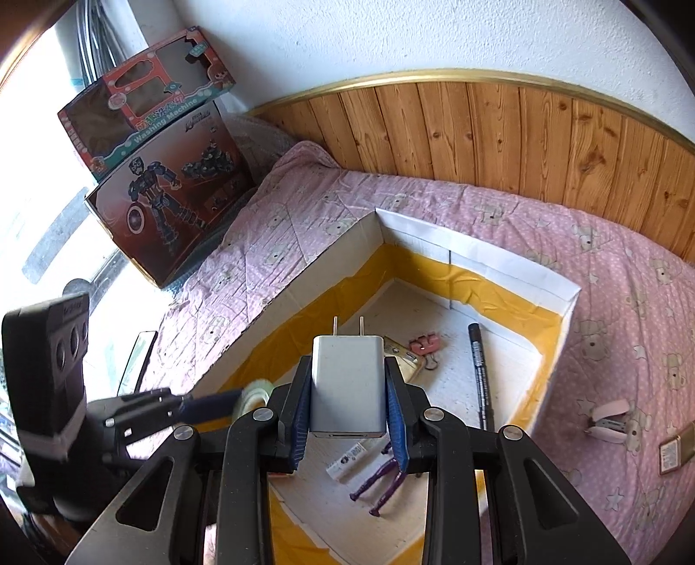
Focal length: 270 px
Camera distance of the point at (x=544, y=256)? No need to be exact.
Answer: The point at (x=544, y=256) sits about 31 cm away.
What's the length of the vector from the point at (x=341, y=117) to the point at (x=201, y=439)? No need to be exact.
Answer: It's about 62 cm.
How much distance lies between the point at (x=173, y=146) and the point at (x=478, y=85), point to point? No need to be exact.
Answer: approx 69 cm
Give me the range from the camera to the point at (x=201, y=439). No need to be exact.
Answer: About 7 cm from the camera.
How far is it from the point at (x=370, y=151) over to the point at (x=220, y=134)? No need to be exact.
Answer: Somewhere around 44 cm.
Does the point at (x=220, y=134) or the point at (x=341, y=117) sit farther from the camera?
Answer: The point at (x=220, y=134) is farther.
